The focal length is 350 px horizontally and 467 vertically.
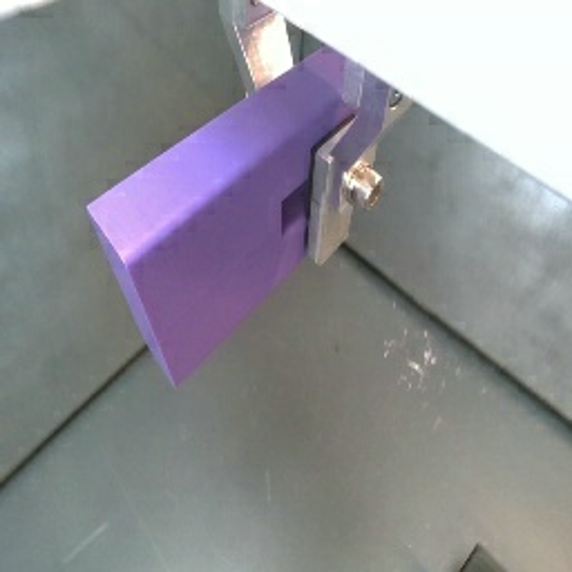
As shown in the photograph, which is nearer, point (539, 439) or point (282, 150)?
point (282, 150)

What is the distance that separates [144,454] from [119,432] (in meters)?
0.026

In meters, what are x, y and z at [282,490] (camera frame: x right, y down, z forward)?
(0.002, 0.107, 0.246)

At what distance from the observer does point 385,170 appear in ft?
1.094

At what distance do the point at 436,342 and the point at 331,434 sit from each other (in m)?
0.115

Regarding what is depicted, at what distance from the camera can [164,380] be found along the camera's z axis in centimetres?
28.9

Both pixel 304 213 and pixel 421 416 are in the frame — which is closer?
pixel 304 213

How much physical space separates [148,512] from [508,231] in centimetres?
31.8

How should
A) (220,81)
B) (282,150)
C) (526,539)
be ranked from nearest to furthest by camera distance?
1. (282,150)
2. (526,539)
3. (220,81)

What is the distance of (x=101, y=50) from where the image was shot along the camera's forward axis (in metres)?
0.279

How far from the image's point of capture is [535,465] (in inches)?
9.90

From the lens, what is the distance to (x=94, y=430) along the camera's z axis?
0.882ft

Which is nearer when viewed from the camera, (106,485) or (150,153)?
(106,485)

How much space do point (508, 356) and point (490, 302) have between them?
0.034 metres

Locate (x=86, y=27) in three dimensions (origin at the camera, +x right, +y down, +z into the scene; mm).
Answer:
(-153, -154, 273)

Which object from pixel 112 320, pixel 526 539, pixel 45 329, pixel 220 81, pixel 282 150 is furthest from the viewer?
pixel 220 81

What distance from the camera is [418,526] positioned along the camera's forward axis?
234 millimetres

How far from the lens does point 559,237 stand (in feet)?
0.868

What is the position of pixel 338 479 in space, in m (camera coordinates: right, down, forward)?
(0.042, 0.103, 0.250)

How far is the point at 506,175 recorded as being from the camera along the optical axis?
0.284 m

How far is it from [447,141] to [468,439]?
188mm

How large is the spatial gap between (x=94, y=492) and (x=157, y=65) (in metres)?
0.262

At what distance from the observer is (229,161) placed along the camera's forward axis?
11.5 cm
